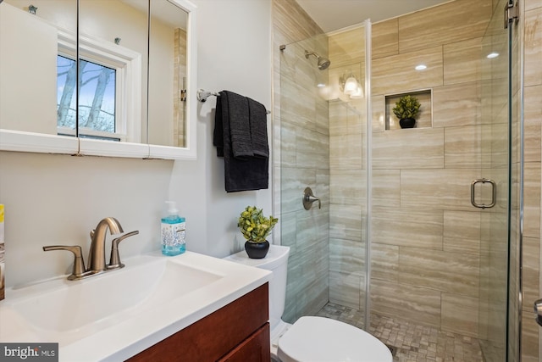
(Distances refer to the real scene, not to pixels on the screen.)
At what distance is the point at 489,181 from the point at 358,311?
1228mm

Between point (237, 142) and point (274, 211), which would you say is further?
point (274, 211)

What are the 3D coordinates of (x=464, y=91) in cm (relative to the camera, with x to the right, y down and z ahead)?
(142, -65, 213)

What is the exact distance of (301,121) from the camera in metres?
2.05

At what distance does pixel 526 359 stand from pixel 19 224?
199cm

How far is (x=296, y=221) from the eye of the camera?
2.04 m

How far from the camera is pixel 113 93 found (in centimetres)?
96

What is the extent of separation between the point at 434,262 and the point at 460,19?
1821 mm

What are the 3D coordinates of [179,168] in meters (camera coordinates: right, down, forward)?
(-0.39, -0.05, 1.24)

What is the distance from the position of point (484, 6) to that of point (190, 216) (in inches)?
97.6

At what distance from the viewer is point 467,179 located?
83.3 inches

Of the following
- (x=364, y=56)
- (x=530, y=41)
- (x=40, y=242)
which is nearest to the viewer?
(x=40, y=242)

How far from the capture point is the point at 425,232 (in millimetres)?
2264

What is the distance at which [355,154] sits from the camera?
77.2 inches

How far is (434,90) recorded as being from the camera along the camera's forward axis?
7.31 ft

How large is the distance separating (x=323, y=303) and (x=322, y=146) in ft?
3.77

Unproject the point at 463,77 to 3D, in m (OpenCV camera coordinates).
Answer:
(1.41, -0.76, 2.13)

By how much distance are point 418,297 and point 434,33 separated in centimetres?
205

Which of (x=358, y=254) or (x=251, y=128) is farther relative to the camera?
(x=358, y=254)

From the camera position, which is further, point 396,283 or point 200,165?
point 396,283

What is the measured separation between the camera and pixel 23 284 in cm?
78

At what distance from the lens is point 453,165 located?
7.09 ft

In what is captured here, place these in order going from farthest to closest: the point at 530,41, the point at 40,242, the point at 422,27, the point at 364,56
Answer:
1. the point at 422,27
2. the point at 364,56
3. the point at 530,41
4. the point at 40,242
